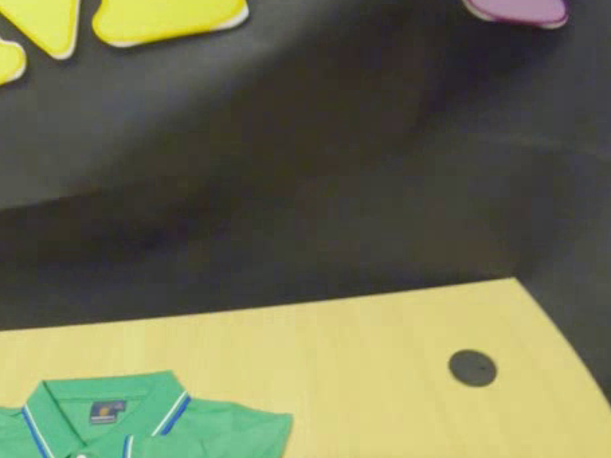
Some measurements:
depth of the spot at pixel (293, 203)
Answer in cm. 46.7 centimetres
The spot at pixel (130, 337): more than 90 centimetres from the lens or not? no
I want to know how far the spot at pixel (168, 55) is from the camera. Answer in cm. 36.9 centimetres
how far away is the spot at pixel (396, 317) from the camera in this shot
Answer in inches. 19.3 inches
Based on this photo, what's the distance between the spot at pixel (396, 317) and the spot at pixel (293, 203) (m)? 0.189 metres
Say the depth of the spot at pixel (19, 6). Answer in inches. 12.4 inches
